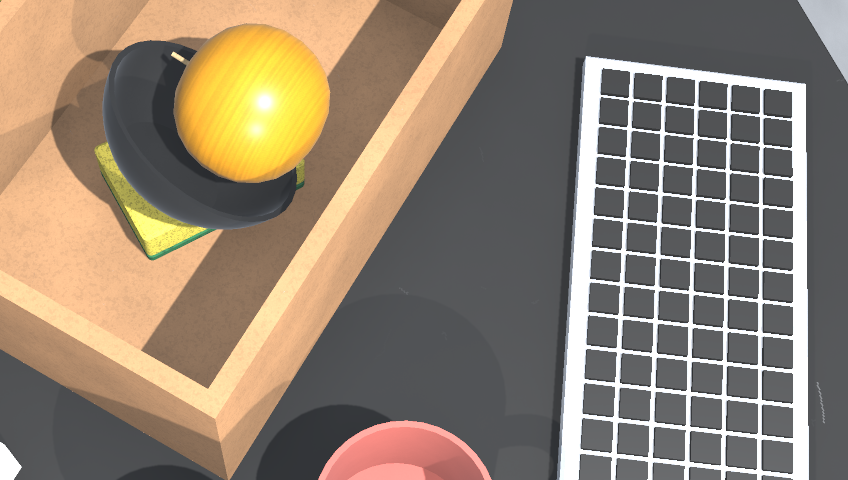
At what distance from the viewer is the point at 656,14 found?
85.8 cm

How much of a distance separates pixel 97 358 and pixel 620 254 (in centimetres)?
29.2

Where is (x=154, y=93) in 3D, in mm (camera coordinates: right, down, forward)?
(-141, -76, 743)

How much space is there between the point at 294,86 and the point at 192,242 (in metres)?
0.13

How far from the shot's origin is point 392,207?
0.77 m

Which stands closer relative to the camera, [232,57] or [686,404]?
[232,57]

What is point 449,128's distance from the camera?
815 millimetres

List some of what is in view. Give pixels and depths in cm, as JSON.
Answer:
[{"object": "keyboard", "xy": [687, 278], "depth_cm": 77.4}]

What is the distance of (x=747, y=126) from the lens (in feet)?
2.67

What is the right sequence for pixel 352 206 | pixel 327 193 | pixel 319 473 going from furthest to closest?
pixel 327 193 → pixel 319 473 → pixel 352 206

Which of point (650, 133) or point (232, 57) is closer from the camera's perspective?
point (232, 57)

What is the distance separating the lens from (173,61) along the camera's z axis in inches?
29.25

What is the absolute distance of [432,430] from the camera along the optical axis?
2.200 feet

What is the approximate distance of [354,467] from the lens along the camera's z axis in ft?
2.35

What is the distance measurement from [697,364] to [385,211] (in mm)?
184

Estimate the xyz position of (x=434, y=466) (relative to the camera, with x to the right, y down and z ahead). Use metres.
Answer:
(0.005, 0.115, 0.723)

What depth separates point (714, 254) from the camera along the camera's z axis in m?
0.78

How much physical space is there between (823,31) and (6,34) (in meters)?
0.71
